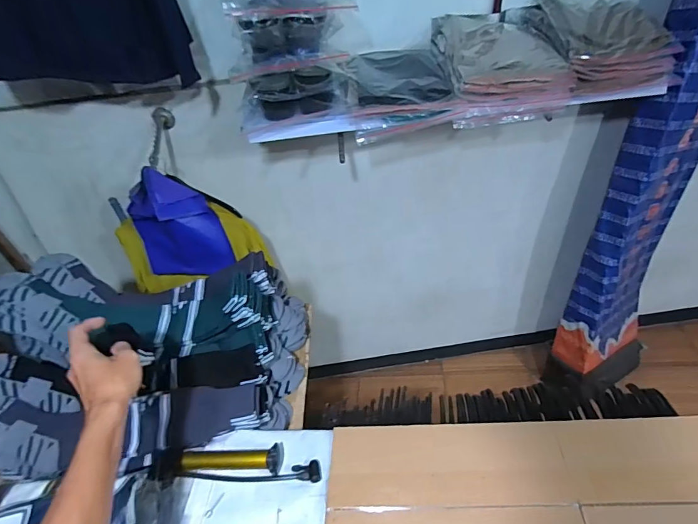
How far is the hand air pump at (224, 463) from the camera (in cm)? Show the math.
Opposite edges: (154, 462), (320, 465)
Actual size ~ 26.0 cm
Apparent size = sqrt((320 - 154)**2 + (465 - 462)**2) = 166 px
Focal length ~ 400 px
Distance from the camera = focal length * actual size / apparent size = 400 * 26.0 / 166 = 62.7 cm
